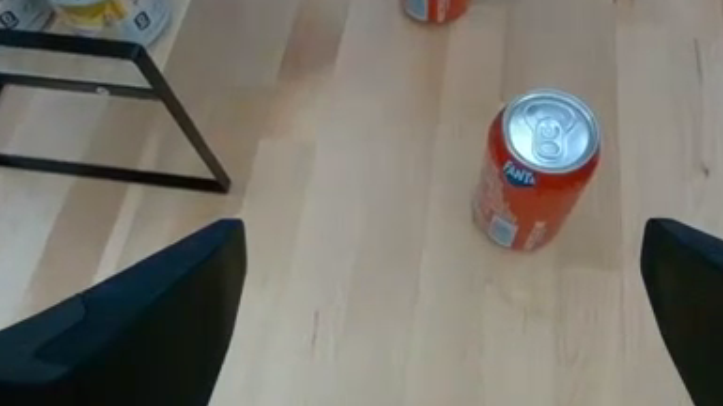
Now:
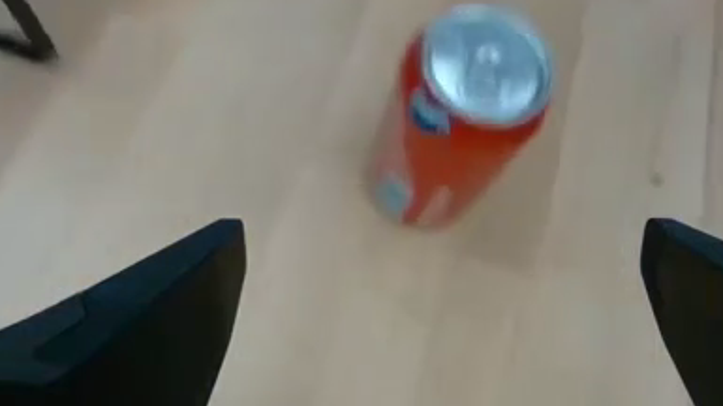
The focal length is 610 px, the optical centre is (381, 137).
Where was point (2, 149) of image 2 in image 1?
hidden
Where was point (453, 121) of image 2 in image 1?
[535, 176]
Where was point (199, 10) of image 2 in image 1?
[320, 124]
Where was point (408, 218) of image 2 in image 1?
[516, 246]
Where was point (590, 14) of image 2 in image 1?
[619, 46]
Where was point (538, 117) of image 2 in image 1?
[595, 155]
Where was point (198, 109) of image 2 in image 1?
[340, 199]
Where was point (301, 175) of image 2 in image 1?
[428, 230]
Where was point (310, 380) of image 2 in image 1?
[475, 379]
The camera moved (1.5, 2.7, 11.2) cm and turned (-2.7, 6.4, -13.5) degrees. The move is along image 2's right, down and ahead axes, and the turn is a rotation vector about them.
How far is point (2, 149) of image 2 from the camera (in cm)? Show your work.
In image 1: hidden, so can't triangulate
Depth ≈ 31.7 cm
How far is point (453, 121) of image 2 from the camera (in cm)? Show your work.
In image 1: (535, 176)
Lens distortion: small
Corrected for the turn = (535, 176) rotated by (2.7, -6.4, 13.5) degrees = (455, 173)
Shift in y = 173 − 121 = 52 px
Pixels from centre = 173 − 137 = 36 px
Depth = (focal length × move down − pixels from centre × move ahead) ÷ shift = (610 × 2.7 − 36 × 11.2) ÷ 52 = (1647 − 403.2) ÷ 52 = 1243.8 ÷ 52 = 23.9 cm
